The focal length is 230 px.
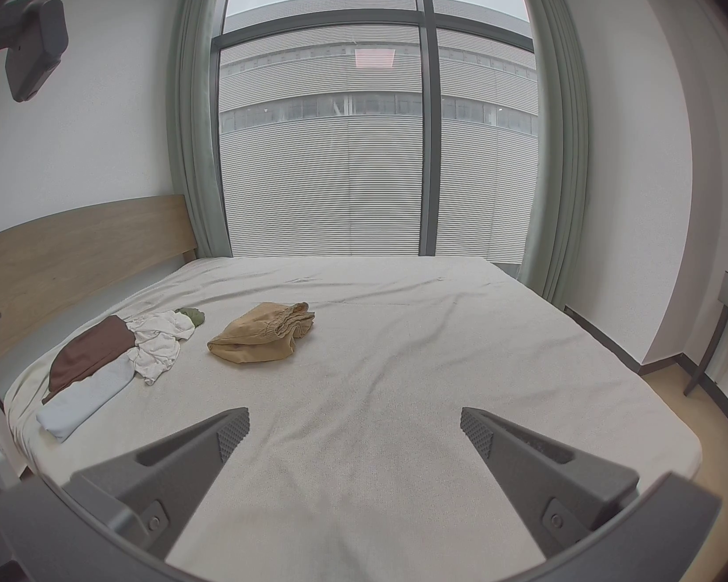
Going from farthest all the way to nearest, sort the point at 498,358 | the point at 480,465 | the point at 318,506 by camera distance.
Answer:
the point at 498,358, the point at 480,465, the point at 318,506

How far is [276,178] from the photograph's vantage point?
1344mm

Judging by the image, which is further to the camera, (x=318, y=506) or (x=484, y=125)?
(x=484, y=125)

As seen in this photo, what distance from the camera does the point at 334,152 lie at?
51.10 inches

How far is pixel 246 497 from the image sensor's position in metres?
0.221

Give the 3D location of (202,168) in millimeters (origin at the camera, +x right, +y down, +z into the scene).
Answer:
(-1003, -779, 1134)

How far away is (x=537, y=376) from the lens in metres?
0.425

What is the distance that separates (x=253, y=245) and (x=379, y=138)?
1.096 m

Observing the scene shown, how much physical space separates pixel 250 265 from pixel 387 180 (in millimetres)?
981

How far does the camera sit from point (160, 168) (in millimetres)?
1052

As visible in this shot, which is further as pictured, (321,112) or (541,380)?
(321,112)

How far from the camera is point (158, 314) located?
61.4 centimetres

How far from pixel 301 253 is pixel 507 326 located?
129.0cm

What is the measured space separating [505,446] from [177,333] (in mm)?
759

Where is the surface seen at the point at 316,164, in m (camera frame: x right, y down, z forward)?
(-0.292, -0.797, 1.322)

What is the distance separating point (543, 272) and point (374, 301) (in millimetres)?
1277

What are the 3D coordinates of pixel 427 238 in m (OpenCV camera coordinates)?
(0.394, -0.329, 1.383)

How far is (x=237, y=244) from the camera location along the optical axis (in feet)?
4.853

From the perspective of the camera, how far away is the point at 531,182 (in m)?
1.211

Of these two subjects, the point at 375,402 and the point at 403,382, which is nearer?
the point at 375,402

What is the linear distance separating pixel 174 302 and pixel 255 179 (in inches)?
38.39

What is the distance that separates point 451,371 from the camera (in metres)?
0.464

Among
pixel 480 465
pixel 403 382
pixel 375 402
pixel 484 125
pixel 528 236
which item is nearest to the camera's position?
pixel 480 465
